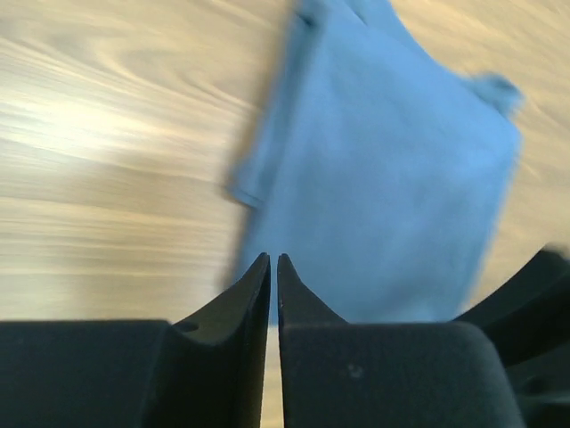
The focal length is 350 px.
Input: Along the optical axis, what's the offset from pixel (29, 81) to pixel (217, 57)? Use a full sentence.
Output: Taking pixel (29, 81) as the reference, pixel (217, 57) is farther away by 0.040 m.
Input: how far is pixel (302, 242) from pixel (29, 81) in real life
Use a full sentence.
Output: Measured in 3D, the distance from pixel (29, 81) to pixel (302, 242) is 0.195 m.
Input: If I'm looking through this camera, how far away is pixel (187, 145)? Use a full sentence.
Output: By my estimate, pixel (187, 145) is 0.225 m from the camera.
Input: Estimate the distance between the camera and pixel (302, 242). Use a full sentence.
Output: Pixel (302, 242) has a depth from the camera of 0.270 m.
